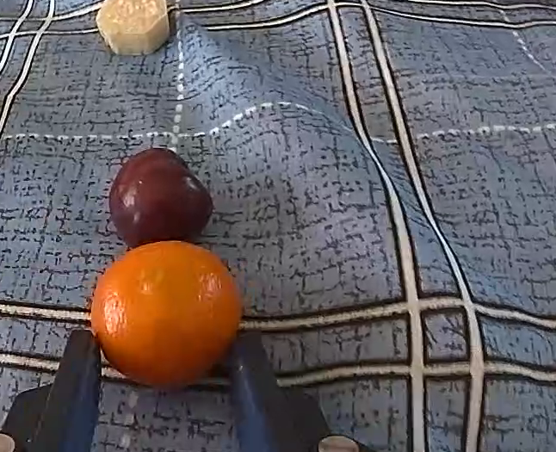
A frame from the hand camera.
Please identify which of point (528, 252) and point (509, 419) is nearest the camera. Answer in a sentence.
Point (509, 419) is closest.
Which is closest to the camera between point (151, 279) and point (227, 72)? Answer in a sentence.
That would be point (151, 279).
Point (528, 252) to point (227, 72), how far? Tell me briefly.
Just about 4.5 inches.
